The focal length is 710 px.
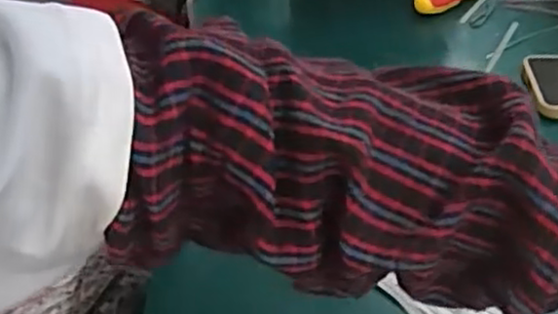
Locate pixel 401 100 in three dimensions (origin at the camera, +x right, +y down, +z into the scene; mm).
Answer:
(50, -23, 285)

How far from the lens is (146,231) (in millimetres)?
279

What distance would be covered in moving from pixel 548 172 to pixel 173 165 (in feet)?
0.46

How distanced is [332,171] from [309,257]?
3.8 cm

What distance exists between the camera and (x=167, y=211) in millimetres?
275

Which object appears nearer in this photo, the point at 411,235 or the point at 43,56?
the point at 43,56

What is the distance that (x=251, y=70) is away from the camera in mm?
275

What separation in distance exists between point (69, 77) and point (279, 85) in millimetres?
78

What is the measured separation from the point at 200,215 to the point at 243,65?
7.9cm

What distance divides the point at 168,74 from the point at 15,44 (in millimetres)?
51

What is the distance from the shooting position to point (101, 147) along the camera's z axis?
0.790ft

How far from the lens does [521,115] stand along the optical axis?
26.9 centimetres

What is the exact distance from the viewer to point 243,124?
0.883ft

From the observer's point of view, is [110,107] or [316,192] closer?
[110,107]

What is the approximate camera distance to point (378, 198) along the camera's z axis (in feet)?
0.91

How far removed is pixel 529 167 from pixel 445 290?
7.7 cm

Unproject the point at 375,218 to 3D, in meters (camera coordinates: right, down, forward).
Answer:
(0.038, 0.024, 0.276)

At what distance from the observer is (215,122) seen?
0.27m

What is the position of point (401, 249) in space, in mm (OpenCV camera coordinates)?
(47, 35, 269)

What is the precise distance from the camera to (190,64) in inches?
10.48

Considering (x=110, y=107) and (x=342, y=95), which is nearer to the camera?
(x=110, y=107)
